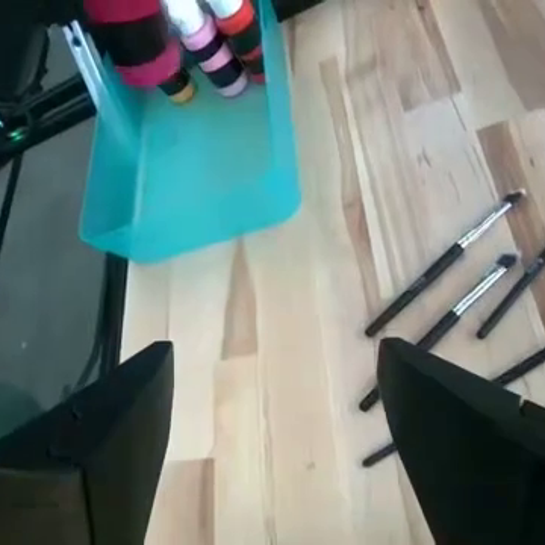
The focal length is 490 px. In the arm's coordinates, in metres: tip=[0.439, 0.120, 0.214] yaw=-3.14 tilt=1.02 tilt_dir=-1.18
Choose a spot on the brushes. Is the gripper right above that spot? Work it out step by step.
Brushes: pixel (476, 292)
Going straight down, the gripper lands at: (465, 484)
Offset right in the image: about 0.031 m
Offset up in the image: about 0.107 m
Image right, in the arm's axes = (cos(yaw), sin(yaw)) = (cos(-3.14), sin(-3.14)) = (-1.000, -0.002)
Image up, in the arm's axes = (-sin(yaw), cos(yaw)) = (0.002, -1.000)
Move = offset right * image right + offset up * image up = 0.031 * (-1.000, -0.002) + 0.107 * (0.002, -1.000) = (-0.031, -0.107) m
New position = tip + move = (0.439, 0.120) + (-0.031, -0.107) = (0.408, 0.013) m
Distance to move = sqrt((-0.031)^2 + (-0.107)^2) = 0.111 m
Lined up (within 0.02 m)? 0.111 >= 0.02, so no
